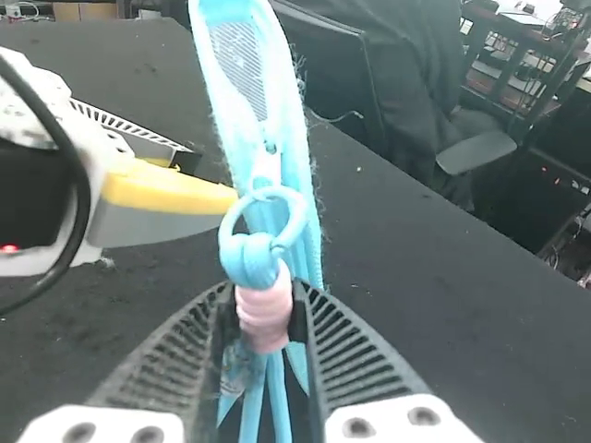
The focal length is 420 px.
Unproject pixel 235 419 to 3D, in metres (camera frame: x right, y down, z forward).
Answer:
(-0.031, 0.116, 0.242)

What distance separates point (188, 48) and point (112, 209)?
52.3 centimetres

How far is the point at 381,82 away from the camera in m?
0.73

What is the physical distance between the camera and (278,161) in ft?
0.47

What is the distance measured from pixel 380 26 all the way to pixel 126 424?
0.72 m

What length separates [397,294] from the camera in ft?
1.12

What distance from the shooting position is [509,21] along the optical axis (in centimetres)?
105.3

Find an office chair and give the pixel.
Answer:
(471, 149)

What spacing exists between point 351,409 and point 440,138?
875 mm

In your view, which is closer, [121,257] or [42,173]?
[42,173]

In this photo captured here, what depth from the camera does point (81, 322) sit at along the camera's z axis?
264 mm

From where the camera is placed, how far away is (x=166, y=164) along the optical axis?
196 millimetres

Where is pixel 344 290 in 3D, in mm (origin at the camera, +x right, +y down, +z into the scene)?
(43, 58, 333)

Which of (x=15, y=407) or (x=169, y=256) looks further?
(x=169, y=256)

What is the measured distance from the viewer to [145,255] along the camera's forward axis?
1.018 ft

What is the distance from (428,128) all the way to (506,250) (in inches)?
17.08

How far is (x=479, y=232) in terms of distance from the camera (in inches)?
16.98

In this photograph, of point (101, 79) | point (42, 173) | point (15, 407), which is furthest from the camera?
point (101, 79)
